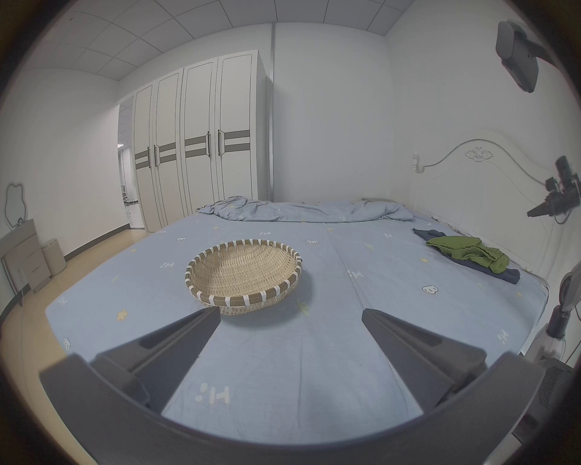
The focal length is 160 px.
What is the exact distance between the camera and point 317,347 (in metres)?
0.229

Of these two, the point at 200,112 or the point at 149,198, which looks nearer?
the point at 200,112

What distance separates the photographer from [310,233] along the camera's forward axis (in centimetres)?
72.2

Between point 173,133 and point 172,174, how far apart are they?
42.5 cm

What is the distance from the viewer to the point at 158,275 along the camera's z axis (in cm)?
39.2

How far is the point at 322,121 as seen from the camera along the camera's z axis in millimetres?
1576

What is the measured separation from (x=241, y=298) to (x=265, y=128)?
188.2 cm

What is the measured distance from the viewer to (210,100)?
1.073 meters

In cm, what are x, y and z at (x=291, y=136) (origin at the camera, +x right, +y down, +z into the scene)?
(0.5, -112.4, 165.2)

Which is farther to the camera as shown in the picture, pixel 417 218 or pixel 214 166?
pixel 214 166

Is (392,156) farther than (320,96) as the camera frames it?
Yes

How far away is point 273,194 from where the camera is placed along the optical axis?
188.3 centimetres

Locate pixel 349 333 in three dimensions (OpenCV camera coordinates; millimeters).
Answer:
(110, 189, 253)

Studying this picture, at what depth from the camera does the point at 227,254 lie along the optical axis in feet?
1.492

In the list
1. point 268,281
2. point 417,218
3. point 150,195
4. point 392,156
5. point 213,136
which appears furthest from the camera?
point 392,156

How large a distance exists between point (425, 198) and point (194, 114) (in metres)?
2.280

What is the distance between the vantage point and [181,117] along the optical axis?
3.653ft

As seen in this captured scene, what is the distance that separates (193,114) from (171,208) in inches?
39.04

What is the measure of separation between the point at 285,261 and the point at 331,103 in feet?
6.444

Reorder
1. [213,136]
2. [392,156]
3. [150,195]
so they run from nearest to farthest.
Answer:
[213,136] → [150,195] → [392,156]

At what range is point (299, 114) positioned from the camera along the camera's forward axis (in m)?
1.554

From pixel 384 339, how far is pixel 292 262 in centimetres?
33.4

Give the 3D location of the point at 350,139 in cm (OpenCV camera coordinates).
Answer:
(71.7, -110.8, 163.5)
